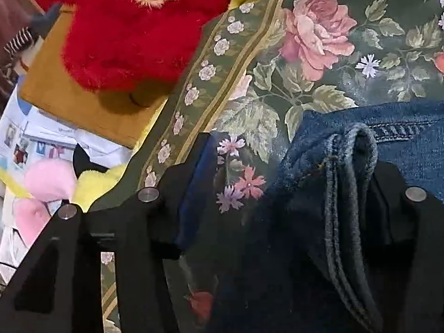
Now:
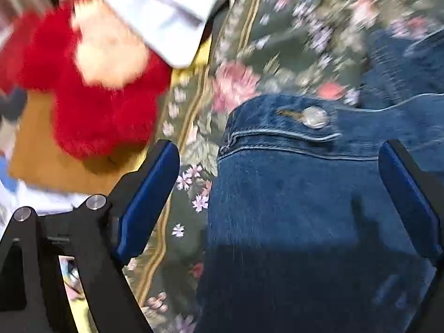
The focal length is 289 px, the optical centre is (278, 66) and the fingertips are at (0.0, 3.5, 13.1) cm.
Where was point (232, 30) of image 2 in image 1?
out of view
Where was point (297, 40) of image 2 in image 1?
out of view
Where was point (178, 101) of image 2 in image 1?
[231, 32]
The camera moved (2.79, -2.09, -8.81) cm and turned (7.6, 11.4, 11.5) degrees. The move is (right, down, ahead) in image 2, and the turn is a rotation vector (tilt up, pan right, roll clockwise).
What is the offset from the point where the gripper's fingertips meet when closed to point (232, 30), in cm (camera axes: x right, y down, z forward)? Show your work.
Same point in image 1: out of view, so can't triangulate
Estimated depth ≈ 33.0 cm
Right of the camera = (x - centre x) * depth / focal length = (232 - 278) * 33.0 / 289 = -5.3 cm
Down from the camera = (y - centre y) * depth / focal length = (30 - 66) * 33.0 / 289 = -4.1 cm
From the fingertips = (right, down, depth) - fingertips = (-5.3, -4.1, 33.0) - (0.0, 3.5, 13.1) = (-5.3, -7.6, 19.9) cm
Is that point where the fingertips would close? no
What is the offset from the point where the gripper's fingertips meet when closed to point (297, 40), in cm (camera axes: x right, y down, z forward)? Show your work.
Same point in image 1: out of view, so can't triangulate
Estimated depth ≈ 28.7 cm
Right of the camera = (x - centre x) * depth / focal length = (297 - 278) * 28.7 / 289 = 1.9 cm
Down from the camera = (y - centre y) * depth / focal length = (40 - 66) * 28.7 / 289 = -2.6 cm
From the fingertips = (right, down, depth) - fingertips = (1.9, -2.6, 28.7) - (0.0, 3.5, 13.1) = (1.9, -6.1, 15.6) cm
Is that point where the fingertips would close? no
